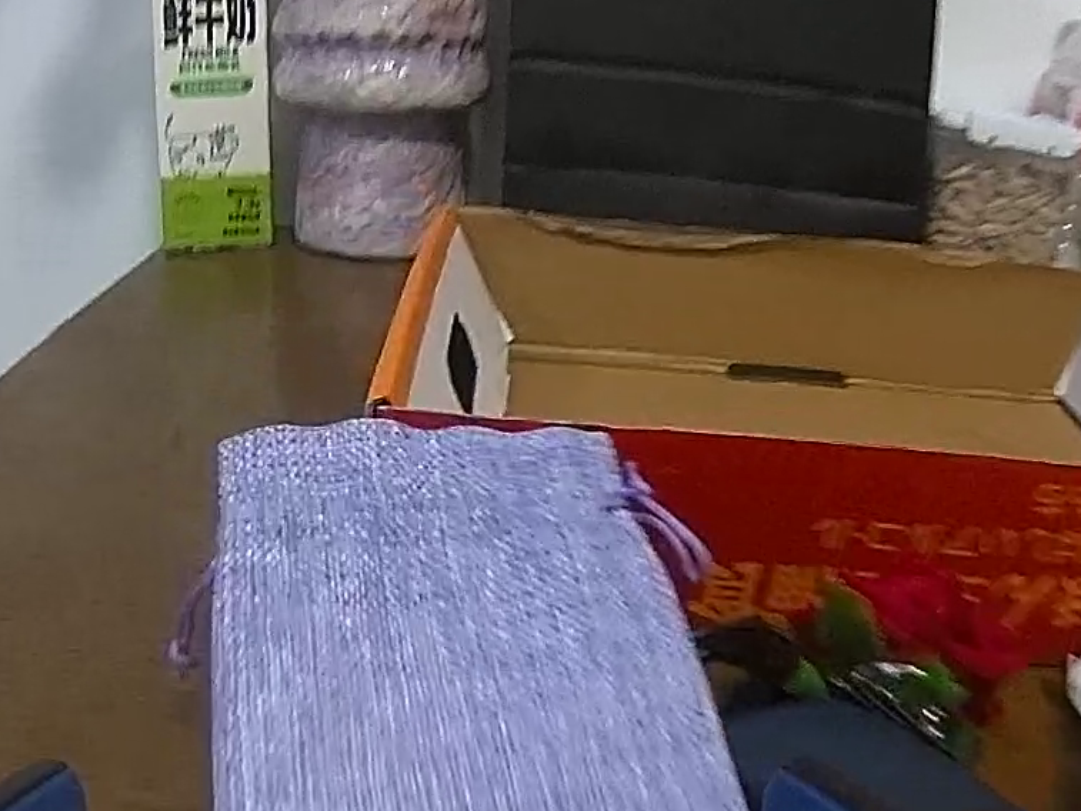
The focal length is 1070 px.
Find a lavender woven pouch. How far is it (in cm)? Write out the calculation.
Pixel: (464, 694)
Opposite edges: (210, 756), (721, 732)
Size in the image = √((721 − 210)² + (756 − 732)²) = 512 px
True size ≈ 9.4 cm
Distance from the camera = focal length × true size / size in the image = 1070 × 9.4 / 512 = 19.6 cm
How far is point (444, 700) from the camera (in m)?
0.20
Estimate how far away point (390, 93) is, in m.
0.59
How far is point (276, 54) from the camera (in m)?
0.62
